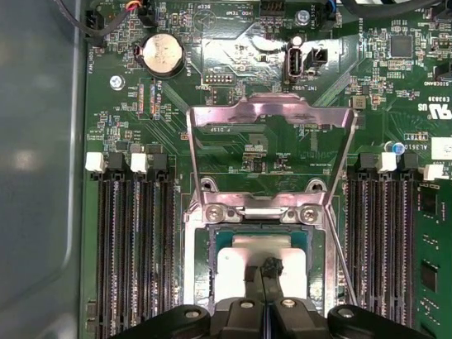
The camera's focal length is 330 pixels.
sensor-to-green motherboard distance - 17 cm
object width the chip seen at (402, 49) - 1 cm
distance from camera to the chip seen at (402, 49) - 17 cm
